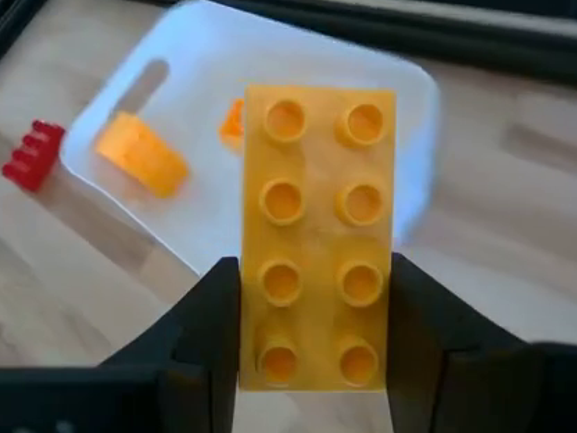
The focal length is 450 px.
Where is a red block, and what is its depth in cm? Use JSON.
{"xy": [32, 158], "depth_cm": 40.1}
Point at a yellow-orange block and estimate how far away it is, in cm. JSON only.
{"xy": [135, 149], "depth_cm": 29.0}
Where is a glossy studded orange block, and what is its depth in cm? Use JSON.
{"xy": [319, 129], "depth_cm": 9.0}
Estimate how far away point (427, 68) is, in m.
0.288
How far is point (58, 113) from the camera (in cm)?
44.2
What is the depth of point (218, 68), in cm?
32.6
